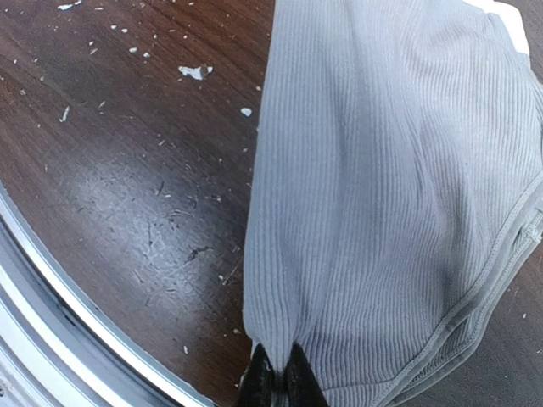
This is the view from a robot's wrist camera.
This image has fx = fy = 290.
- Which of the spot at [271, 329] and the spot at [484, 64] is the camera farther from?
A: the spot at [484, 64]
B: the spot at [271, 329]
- A
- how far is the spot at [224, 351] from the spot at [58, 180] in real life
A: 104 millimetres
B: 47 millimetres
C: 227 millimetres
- A
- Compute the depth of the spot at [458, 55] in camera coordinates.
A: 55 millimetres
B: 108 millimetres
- B
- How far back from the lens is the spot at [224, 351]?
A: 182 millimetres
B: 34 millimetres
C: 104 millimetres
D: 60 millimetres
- C
